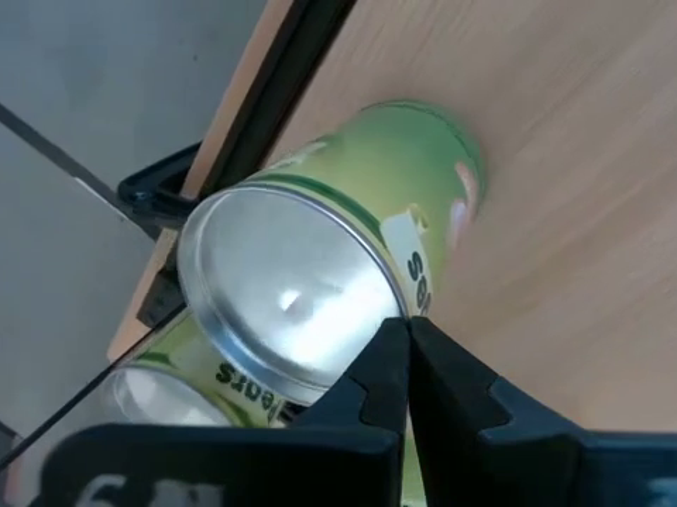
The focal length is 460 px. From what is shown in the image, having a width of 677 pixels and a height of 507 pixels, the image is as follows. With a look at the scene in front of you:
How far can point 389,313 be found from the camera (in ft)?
0.37

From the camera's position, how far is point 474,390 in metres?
0.07

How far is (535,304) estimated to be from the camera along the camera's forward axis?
0.693 feet

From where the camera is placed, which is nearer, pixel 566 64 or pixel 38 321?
pixel 566 64

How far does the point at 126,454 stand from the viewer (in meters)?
0.04

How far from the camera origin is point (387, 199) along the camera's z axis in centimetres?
11.7

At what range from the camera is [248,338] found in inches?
5.26

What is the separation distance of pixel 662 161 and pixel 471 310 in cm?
10.4

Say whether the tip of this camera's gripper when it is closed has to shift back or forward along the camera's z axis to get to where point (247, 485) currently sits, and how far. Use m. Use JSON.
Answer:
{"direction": "back", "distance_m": 0.072}

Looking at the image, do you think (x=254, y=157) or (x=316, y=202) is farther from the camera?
(x=254, y=157)

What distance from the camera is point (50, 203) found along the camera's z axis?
69.36 inches

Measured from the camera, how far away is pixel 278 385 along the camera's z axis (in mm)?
135

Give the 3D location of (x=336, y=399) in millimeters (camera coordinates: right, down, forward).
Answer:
(0, 21, 66)

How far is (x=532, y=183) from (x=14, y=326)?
2.80m

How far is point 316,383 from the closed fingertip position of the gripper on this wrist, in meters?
0.04

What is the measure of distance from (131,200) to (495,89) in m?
0.22

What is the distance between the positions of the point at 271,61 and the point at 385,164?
122mm

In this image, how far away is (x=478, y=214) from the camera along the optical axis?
0.652ft

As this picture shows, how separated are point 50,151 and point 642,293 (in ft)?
6.09

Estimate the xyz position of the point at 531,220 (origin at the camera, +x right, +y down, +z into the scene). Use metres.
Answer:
(0.083, -0.014, 0.192)

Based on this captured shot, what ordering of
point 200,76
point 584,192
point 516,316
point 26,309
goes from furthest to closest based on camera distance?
1. point 26,309
2. point 200,76
3. point 516,316
4. point 584,192

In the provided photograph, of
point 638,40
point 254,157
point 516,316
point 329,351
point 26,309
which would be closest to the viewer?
point 329,351

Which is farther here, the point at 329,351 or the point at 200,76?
the point at 200,76

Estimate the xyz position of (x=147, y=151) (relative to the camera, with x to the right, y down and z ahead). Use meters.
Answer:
(-0.593, -0.318, 1.452)

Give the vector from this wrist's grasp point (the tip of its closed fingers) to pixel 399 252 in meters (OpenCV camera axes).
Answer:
(-0.001, -0.020, 0.001)

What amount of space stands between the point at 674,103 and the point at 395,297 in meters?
0.13

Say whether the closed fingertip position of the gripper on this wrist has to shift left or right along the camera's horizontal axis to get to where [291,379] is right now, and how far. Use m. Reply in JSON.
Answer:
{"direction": "left", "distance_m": 0.030}
